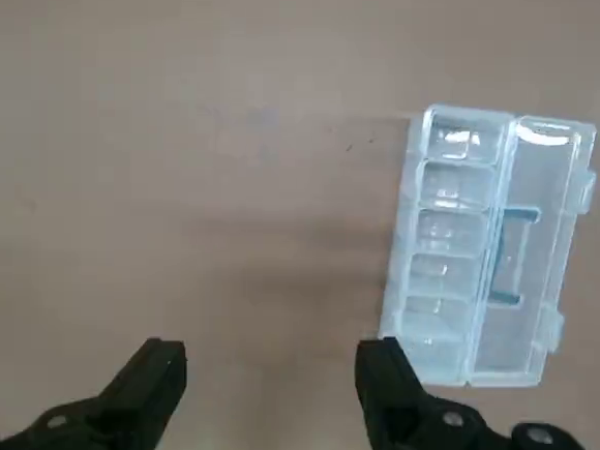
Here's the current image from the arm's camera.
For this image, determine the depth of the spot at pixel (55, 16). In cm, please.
around 53.3 centimetres

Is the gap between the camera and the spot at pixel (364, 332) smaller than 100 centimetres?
yes

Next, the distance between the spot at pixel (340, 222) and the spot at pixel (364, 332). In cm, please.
around 17.7 centimetres

